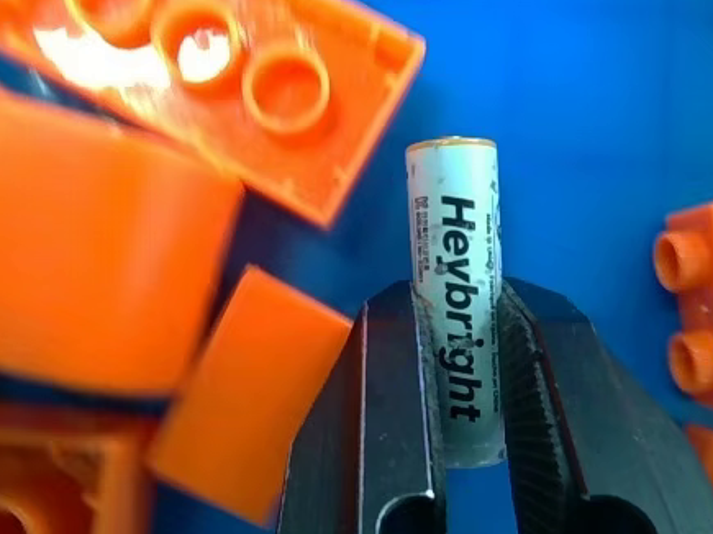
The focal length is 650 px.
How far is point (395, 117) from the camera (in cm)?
10.9
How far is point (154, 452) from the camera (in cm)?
8.5
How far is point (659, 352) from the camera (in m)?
0.11
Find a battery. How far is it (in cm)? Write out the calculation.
Location: (453, 171)
Edges: (451, 138), (466, 465)
Span in the image = √((466 - 451)² + (465 - 138)²) = 327 px
Physical span ≈ 4.7 cm
Distance = focal length · physical span / span in the image = 650 · 4.7 / 327 = 9.3 cm
